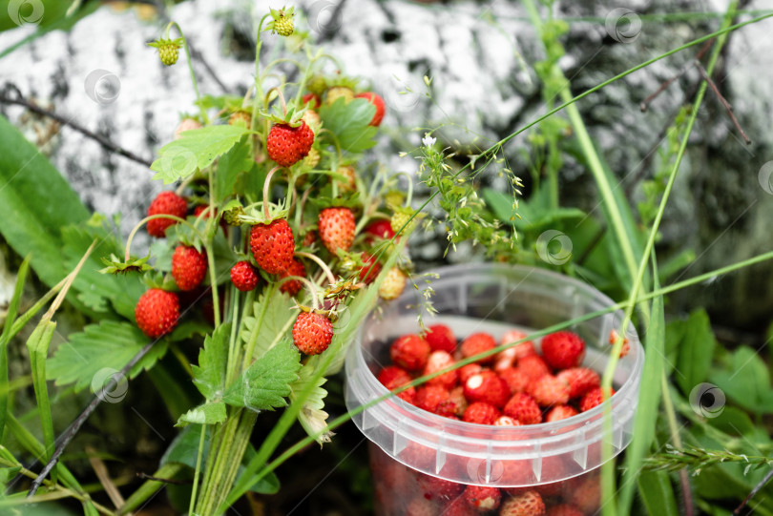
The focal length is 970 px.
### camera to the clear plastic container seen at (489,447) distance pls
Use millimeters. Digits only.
316

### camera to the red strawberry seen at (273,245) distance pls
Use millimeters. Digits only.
308

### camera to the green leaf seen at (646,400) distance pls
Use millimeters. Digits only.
294

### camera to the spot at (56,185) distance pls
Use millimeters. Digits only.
377

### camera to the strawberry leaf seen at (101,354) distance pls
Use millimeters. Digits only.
348

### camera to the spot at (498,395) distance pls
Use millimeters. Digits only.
353

